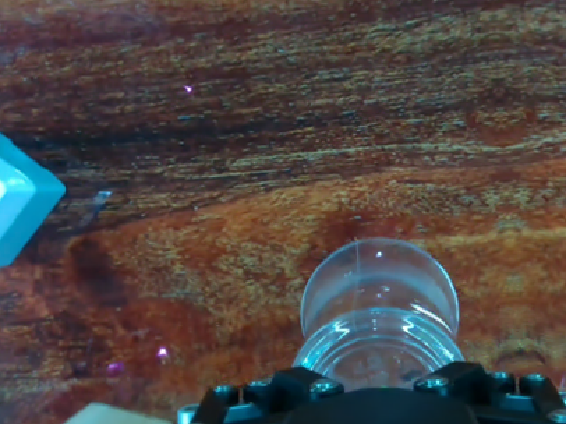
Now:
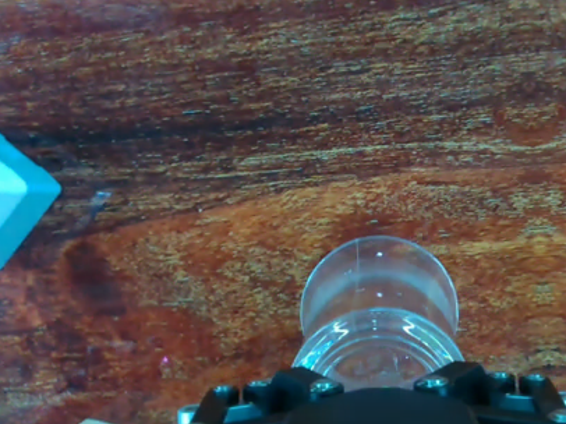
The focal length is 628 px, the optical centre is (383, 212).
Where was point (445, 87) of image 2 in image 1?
[421, 92]
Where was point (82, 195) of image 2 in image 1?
[86, 195]
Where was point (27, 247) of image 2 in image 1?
[34, 243]
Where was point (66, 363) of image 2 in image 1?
[72, 351]
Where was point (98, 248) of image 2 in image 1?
[101, 244]
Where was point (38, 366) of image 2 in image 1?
[46, 354]
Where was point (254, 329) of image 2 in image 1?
[247, 319]
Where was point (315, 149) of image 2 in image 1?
[302, 151]
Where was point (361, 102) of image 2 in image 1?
[344, 107]
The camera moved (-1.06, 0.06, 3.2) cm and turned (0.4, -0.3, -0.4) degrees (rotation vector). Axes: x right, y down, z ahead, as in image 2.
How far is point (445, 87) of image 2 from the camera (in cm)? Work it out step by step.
Match in image 1: (421, 92)
Lens distortion: small
Without the rotation = (421, 92) rotated by (-0.4, 0.3, 0.4) degrees = (425, 97)
Parallax in x = 425 - 445 = -20 px
Pixels from centre = 425 - 383 = 42 px
Depth = (focal length * move right - pixels from centre * move ahead) / parallax = (628 * (-1.06) - 42 * 3.2) / (-20) = (-665.68 - 134.4) / (-20) = -800.08 / (-20) = 40.0 cm
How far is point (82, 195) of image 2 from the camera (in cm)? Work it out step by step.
Match in image 1: (86, 195)
Lens distortion: small
Without the rotation = (86, 195) rotated by (-0.4, 0.3, 0.4) degrees = (90, 197)
Parallax in x = 90 - 82 = 8 px, too small to triangulate
Depth ≈ 40.5 cm
